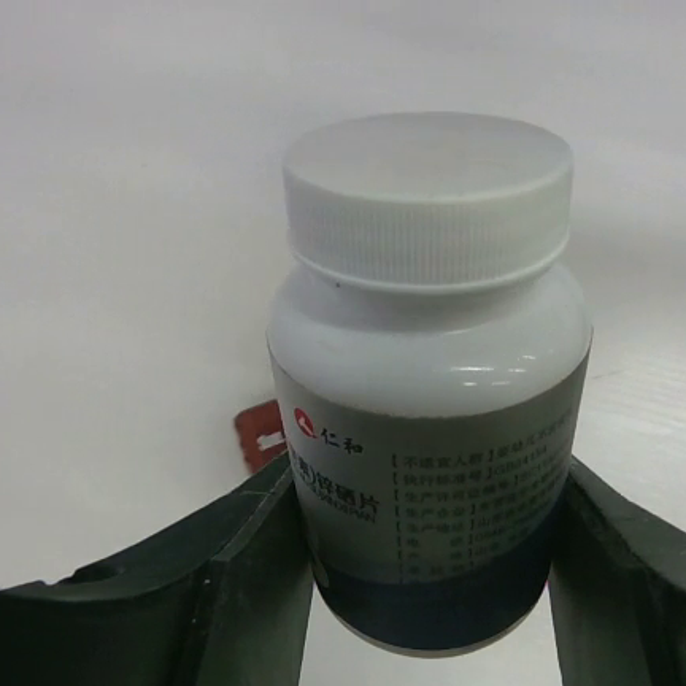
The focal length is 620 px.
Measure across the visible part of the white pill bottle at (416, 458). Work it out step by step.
Physical size ≈ 9.0 cm
Endpoints: (398, 651), (450, 114)
Size in pixels = √((450 − 398)² + (651 − 114)²) = 540 px
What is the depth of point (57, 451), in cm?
33.8
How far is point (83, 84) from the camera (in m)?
0.396
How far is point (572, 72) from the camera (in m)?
0.380
